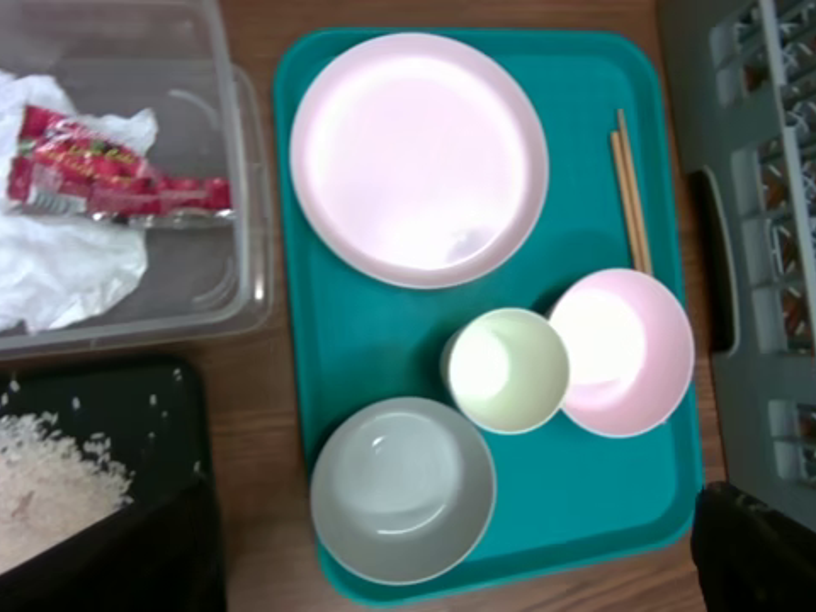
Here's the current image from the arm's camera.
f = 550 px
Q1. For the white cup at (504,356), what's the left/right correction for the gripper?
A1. Roughly 0.033 m to the right for the white cup at (504,356).

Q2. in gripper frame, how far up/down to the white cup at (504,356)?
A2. The up/down offset of the white cup at (504,356) from the tool axis, in gripper coordinates, is 0.140 m down.

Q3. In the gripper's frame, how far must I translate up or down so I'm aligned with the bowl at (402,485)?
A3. For the arm to point straight at the bowl at (402,485), its up/down shift in the tool frame is 0.219 m down.

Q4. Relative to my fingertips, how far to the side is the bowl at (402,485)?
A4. Should be 0.041 m to the left.

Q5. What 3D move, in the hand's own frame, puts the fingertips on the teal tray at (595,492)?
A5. In the end effector's own frame, reaching the teal tray at (595,492) takes a move of 0.108 m to the right, 0.251 m down and 0.257 m forward.

